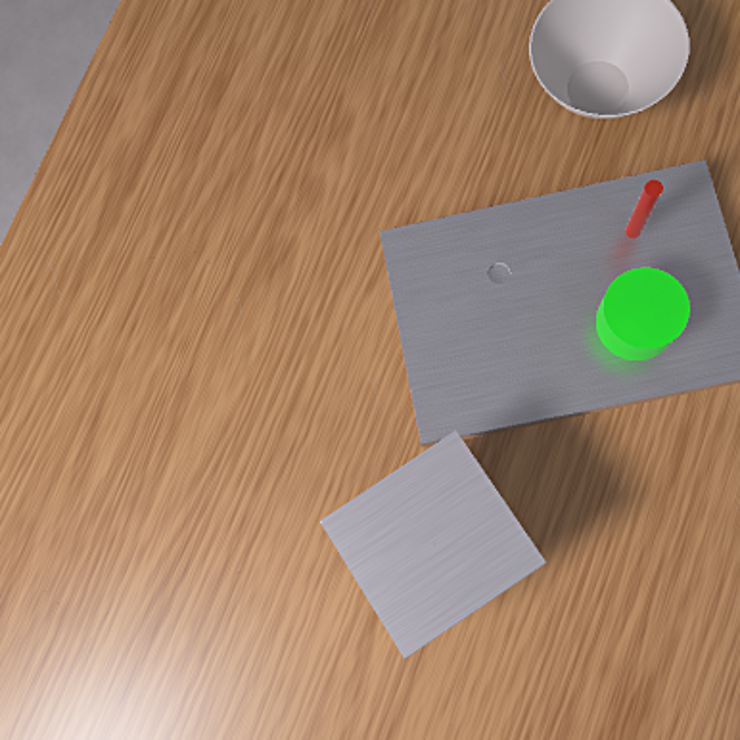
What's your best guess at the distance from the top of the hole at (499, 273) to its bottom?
0.3 centimeters

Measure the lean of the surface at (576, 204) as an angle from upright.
90°

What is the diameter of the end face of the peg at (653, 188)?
1.0 centimeters

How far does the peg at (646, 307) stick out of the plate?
2.7 centimeters

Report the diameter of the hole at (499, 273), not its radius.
1.4 centimeters

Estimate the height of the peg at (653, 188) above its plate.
5.3 centimeters

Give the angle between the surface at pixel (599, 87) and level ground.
0°

